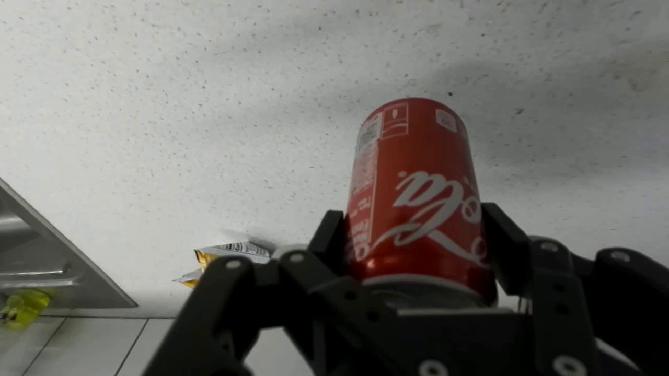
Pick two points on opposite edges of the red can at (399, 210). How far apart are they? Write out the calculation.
True size ≈ 5.2 cm
Edge pixels: (346, 220), (478, 196)
Apparent size = √((478 - 346)² + (220 - 196)²) = 134 px
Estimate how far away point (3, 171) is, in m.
0.47
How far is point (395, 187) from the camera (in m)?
0.14
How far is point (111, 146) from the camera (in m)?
0.41
